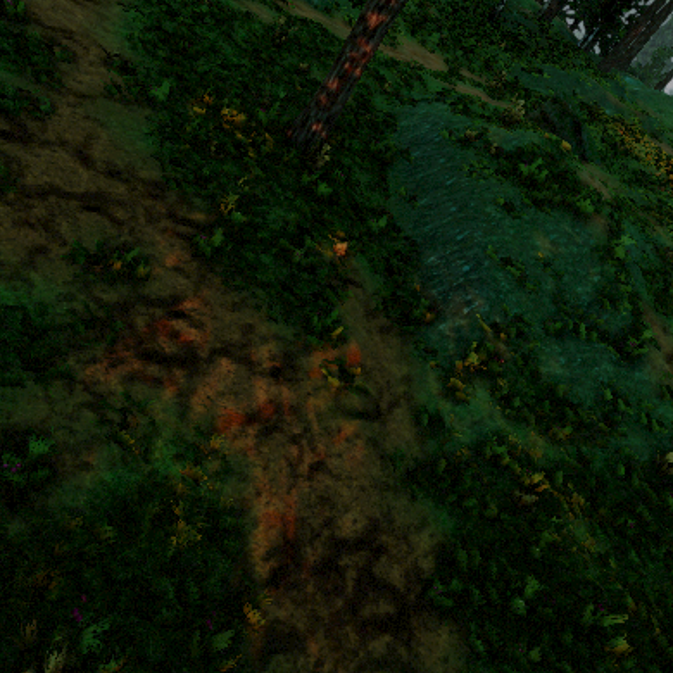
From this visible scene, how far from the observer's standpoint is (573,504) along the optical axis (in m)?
8.73

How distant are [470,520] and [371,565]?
1914mm

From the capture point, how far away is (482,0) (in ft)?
106

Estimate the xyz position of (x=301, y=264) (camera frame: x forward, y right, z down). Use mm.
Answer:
(9811, -632, -1242)

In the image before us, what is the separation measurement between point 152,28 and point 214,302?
7.95 meters

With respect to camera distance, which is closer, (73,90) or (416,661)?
(416,661)

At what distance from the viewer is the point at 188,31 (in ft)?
42.3

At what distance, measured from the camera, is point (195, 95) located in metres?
11.5

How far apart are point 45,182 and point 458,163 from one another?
9115 millimetres

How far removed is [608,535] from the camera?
8.61 metres

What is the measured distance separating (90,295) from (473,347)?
252 inches

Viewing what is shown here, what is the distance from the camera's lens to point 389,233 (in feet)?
39.8

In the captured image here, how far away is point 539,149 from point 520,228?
3.64 metres

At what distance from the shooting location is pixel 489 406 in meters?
9.53

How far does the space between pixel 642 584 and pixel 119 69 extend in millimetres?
12774

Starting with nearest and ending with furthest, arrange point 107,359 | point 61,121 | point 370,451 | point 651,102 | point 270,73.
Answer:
point 107,359 < point 370,451 < point 61,121 < point 270,73 < point 651,102

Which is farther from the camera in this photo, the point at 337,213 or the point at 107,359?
the point at 337,213

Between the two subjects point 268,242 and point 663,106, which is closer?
point 268,242

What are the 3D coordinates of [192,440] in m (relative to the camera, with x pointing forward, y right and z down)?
(6.63, -1.76, 1.28)

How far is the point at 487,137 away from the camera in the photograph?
14596 millimetres

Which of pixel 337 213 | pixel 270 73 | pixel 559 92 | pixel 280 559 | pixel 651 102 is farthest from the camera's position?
pixel 651 102

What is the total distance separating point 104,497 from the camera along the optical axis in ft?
18.2

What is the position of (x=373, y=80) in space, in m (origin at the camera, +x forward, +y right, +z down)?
(16.62, 1.08, -7.51)
